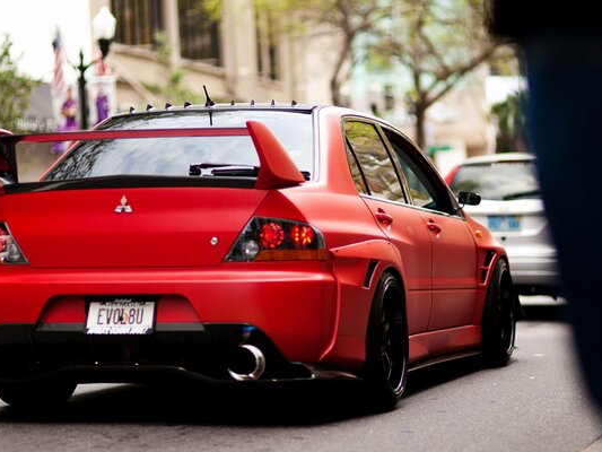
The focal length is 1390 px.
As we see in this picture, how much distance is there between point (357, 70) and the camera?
6935 cm

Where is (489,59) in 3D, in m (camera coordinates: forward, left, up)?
(36.61, -4.98, 4.39)

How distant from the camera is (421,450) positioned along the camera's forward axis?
5.64m

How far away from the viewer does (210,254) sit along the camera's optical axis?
6.04 meters

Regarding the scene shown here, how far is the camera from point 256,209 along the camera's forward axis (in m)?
6.04

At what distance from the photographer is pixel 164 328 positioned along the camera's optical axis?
19.7 feet

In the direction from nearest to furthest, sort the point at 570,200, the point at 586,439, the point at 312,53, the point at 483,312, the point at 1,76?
the point at 570,200 < the point at 586,439 < the point at 483,312 < the point at 1,76 < the point at 312,53

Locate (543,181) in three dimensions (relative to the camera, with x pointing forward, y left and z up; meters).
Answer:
(2.04, -0.36, 0.07)

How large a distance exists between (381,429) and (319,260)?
32.4 inches

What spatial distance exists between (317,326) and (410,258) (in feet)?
4.81

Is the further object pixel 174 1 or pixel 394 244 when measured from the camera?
pixel 174 1

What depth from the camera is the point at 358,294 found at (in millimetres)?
6310

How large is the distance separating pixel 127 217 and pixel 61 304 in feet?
1.59

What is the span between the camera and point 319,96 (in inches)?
2394

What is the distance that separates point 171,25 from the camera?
4214cm

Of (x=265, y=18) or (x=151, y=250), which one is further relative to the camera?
(x=265, y=18)

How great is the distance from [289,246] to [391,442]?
943 mm

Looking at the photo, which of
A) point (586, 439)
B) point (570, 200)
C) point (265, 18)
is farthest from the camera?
point (265, 18)

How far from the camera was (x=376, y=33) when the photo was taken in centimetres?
3623

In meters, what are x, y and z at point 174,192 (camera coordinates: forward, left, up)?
(6.17, 0.56, 0.15)

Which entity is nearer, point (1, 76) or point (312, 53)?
point (1, 76)

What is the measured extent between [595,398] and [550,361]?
25.1ft

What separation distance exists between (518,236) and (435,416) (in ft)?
24.3
